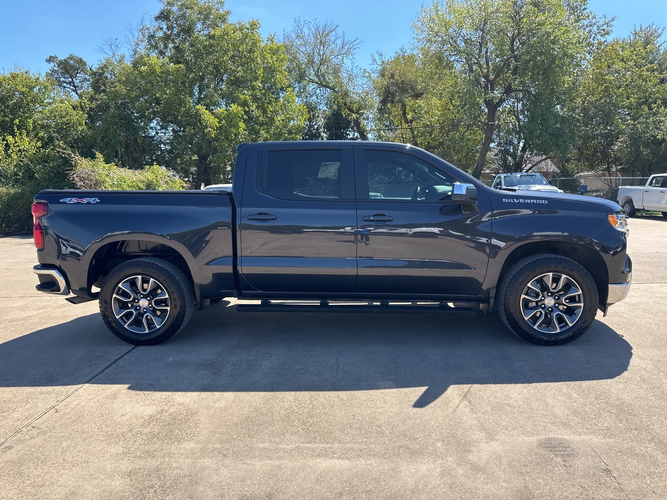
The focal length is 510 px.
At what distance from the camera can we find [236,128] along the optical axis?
2525cm

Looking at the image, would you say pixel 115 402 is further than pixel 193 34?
No

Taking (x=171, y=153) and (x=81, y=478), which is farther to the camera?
(x=171, y=153)

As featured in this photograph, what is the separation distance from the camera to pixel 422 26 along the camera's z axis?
1228 inches

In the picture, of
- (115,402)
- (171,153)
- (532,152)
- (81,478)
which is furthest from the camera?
(532,152)

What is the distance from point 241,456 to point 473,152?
3686 cm

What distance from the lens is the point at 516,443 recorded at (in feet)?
10.7

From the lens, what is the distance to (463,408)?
3732 mm

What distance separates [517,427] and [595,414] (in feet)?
2.06

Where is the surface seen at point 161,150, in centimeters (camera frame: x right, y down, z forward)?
(-899, -521, 2669)

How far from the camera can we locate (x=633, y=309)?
21.1 feet

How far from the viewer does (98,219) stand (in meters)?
5.09

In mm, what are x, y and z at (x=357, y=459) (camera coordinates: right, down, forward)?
(142, 1264, 3080)

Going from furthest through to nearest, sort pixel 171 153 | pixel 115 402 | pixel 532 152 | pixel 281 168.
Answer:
pixel 532 152
pixel 171 153
pixel 281 168
pixel 115 402

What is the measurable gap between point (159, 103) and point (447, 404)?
25.8m

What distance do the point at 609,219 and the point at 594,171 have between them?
38864 mm

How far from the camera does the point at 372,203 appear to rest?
197 inches

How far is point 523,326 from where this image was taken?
4.96m

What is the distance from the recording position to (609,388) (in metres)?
4.05

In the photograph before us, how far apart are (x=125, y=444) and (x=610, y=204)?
188 inches

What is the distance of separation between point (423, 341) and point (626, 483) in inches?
99.7

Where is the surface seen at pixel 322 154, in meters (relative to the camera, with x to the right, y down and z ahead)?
(-0.11, -0.97, 5.19)

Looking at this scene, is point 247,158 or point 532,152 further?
point 532,152
